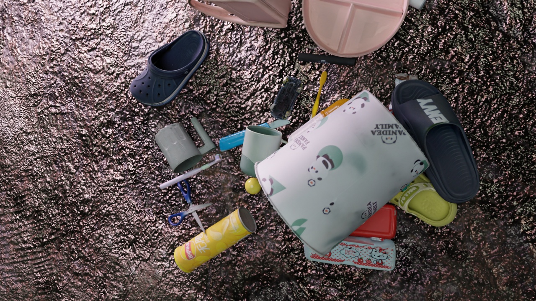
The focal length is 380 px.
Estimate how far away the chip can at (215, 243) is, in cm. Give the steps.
Opposite edges: (177, 264), (252, 216)
Actual span across the view ~ 22.0 cm
Span in pixels = sqrt((252 - 177)**2 + (264 - 216)**2) = 89 px
Distance = focal length * actual span / span in pixels = 380 * 22.0 / 89 = 93.9 cm
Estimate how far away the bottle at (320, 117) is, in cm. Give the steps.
Opposite edges: (288, 141), (345, 99)
Actual span across the view ~ 15.6 cm
Span in pixels = sqrt((345 - 288)**2 + (141 - 99)**2) = 71 px
Distance = focal length * actual span / span in pixels = 380 * 15.6 / 71 = 83.5 cm
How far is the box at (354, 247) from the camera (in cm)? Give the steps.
Opposite edges: (304, 245), (395, 246)
Actual span across the view ~ 20.1 cm
Span in pixels = sqrt((395 - 304)**2 + (246 - 245)**2) = 91 px
Distance = focal length * actual span / span in pixels = 380 * 20.1 / 91 = 83.9 cm
